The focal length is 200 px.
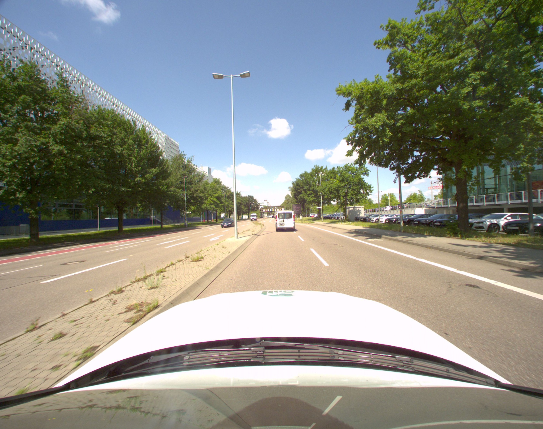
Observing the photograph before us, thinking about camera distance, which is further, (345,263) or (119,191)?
(119,191)

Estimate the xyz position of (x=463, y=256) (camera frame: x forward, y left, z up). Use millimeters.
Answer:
(7152, -6616, -1517)

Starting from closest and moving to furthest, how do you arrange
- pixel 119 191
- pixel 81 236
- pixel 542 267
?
1. pixel 542 267
2. pixel 119 191
3. pixel 81 236

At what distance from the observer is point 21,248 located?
17.0 m

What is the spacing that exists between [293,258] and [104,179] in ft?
76.1

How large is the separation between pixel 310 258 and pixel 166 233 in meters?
27.2

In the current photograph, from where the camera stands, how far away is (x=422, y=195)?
57746 millimetres

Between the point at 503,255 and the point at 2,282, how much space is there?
15600 millimetres

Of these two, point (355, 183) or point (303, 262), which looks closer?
point (303, 262)

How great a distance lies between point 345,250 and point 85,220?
48.8 meters

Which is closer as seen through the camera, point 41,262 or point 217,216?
point 41,262

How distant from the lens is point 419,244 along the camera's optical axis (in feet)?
32.1

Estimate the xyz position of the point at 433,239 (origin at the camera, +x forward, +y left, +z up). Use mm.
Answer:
(10500, -8172, -1351)

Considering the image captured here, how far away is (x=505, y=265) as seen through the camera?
235 inches

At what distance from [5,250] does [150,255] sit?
1682 cm

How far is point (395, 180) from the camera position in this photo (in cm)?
1660

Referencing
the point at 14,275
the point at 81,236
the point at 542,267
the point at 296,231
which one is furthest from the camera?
the point at 81,236

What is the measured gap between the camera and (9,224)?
2748 cm

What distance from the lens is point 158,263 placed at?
709 cm

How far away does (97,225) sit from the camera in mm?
40774

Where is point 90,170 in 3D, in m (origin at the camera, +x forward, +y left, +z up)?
(19.87, 18.07, 4.13)

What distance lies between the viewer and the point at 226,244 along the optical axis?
9831 mm

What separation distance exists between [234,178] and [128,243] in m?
11.0
